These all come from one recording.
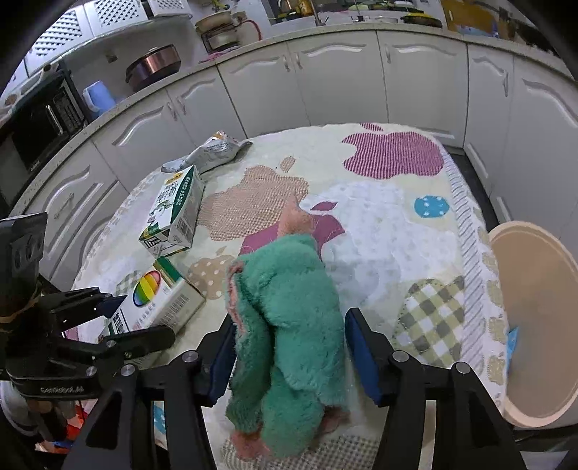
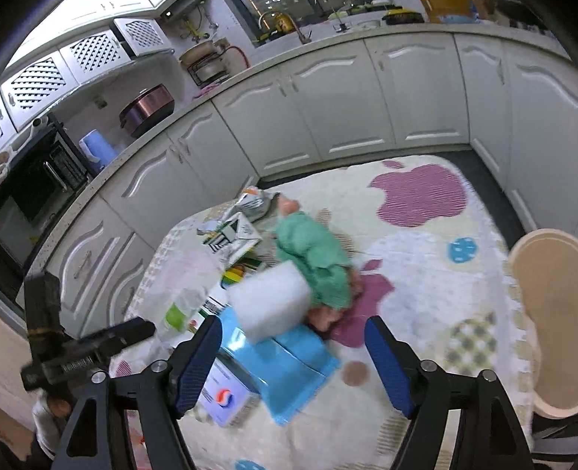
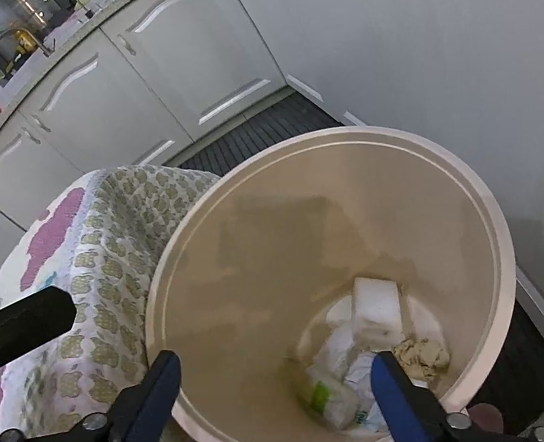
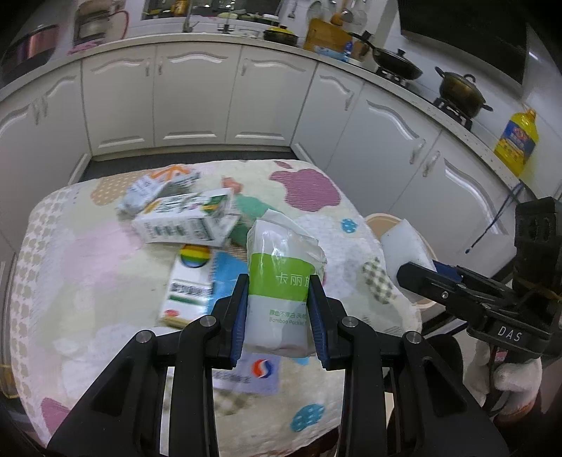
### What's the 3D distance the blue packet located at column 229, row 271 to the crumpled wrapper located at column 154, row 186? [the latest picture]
14.6cm

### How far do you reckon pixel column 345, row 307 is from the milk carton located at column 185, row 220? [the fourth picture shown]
20.3cm

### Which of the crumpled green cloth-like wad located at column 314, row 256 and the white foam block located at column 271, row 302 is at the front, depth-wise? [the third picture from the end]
the white foam block

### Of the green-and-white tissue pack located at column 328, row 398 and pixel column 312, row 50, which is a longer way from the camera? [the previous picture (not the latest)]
pixel column 312, row 50

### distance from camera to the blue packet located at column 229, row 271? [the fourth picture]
20.0cm

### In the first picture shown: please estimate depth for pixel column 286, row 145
28.5cm

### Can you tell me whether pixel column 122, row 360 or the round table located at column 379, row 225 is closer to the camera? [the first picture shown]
pixel column 122, row 360

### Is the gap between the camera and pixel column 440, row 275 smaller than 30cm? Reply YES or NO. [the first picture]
YES

